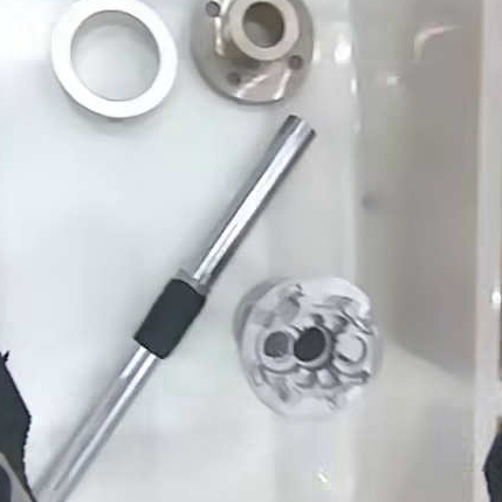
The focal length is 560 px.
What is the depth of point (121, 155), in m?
0.242
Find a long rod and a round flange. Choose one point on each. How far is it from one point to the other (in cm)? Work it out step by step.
Long rod: pixel (179, 302), depth: about 24.2 cm
Round flange: pixel (252, 27), depth: about 24.7 cm
Gap across the image: about 12.5 cm
Depth gap = 24.7 - 24.2 = 0.5 cm
Straight-line distance = sqrt(gap across the image^2 + depth gap^2) = sqrt(12.5^2 + 0.5^2) = 12.5 cm
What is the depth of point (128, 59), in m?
0.235
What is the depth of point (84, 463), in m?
0.247
